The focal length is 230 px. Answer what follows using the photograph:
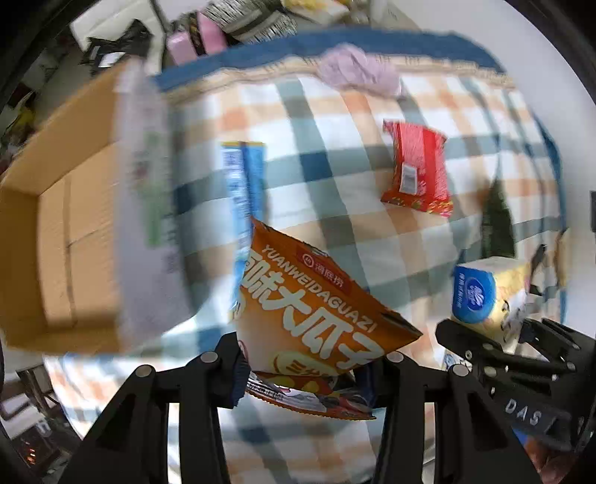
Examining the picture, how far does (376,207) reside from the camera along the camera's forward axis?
20.4 centimetres

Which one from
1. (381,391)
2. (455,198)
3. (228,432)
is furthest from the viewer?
(455,198)

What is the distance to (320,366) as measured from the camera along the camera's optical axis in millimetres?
72

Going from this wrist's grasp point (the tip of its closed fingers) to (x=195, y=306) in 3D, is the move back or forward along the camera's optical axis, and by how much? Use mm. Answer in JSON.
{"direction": "forward", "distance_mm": 52}

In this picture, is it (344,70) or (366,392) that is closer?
(366,392)

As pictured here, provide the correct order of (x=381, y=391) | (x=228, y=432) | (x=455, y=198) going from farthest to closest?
(x=455, y=198) → (x=228, y=432) → (x=381, y=391)

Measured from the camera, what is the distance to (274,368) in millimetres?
73

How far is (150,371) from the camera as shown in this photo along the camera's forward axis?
63 millimetres

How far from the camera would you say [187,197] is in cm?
18.8

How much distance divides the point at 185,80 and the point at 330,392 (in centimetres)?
33.1

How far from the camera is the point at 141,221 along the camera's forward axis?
0.437 feet

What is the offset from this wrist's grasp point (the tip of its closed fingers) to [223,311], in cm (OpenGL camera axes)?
(-6.6, -1.4, -5.4)

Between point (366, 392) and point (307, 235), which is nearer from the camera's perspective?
point (366, 392)

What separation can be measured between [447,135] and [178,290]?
1.110 ft

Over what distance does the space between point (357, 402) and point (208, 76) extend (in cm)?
33.2

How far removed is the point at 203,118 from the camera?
0.194 metres

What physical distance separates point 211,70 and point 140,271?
0.251 m

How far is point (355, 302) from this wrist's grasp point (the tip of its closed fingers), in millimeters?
61

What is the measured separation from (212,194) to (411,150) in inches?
7.82

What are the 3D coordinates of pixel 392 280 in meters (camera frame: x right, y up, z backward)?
(0.086, -0.024, -0.201)

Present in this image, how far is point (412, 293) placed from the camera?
20.2 cm

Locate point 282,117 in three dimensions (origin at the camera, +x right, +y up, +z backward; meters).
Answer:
(-0.018, 0.139, -0.201)

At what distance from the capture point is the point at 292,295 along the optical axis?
0.077 meters

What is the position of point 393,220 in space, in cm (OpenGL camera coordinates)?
(8.8, 3.3, -20.4)

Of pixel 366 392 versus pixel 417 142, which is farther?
pixel 417 142

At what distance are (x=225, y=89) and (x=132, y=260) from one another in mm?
207

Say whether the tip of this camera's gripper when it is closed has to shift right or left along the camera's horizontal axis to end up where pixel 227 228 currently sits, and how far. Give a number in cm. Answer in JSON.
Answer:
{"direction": "left", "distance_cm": 6.3}
